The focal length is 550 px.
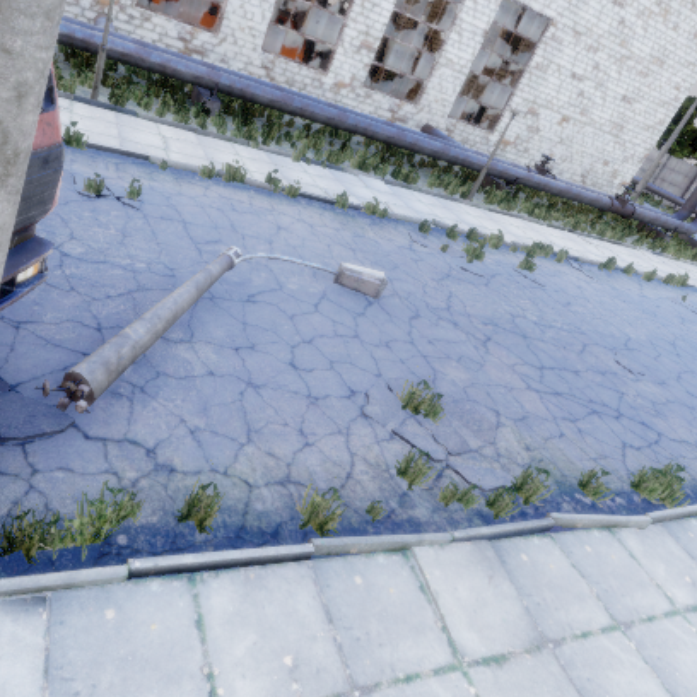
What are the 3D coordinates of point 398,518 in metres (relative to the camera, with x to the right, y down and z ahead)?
(0.47, 1.63, 5.66)

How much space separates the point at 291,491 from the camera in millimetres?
5352

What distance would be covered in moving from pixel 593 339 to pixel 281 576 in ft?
32.2

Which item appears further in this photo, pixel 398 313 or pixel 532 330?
pixel 532 330

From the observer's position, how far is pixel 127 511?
4.25m

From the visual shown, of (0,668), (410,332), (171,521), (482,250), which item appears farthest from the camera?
(482,250)

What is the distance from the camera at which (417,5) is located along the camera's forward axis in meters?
32.1

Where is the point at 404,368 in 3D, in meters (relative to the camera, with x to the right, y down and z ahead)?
(0.77, 0.24, 8.05)

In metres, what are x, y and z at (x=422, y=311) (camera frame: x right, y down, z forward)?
(1.31, -0.70, 9.92)

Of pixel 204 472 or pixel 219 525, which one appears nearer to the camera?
pixel 219 525

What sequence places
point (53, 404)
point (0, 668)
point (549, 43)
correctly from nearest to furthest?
point (0, 668) < point (53, 404) < point (549, 43)

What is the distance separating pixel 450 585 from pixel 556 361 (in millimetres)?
6282

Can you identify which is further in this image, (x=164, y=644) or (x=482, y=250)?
(x=482, y=250)

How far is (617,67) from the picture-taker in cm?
2546

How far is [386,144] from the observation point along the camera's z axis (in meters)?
20.3

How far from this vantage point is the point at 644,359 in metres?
12.4

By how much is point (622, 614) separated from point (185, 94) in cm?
1578

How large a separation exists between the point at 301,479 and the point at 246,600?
1.38 metres

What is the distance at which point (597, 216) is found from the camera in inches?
1006

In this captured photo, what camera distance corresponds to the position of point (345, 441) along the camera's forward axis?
6.24m

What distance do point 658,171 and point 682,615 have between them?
50076mm

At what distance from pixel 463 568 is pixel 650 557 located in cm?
277

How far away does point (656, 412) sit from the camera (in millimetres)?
10324
